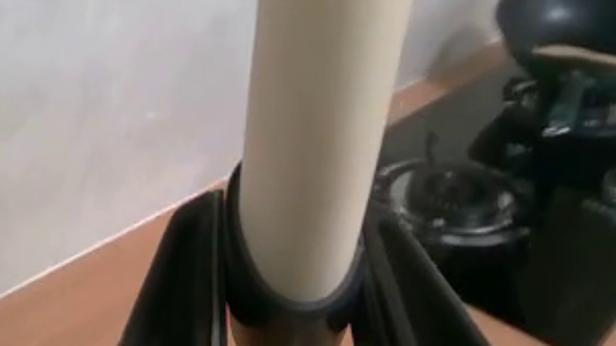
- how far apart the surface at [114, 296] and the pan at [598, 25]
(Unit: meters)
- 1.075 m
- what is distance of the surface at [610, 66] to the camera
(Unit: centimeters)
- 112.4 cm
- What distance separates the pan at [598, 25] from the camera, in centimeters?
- 133.7 cm
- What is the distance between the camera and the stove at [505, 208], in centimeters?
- 88.9 cm
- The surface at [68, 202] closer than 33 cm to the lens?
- no
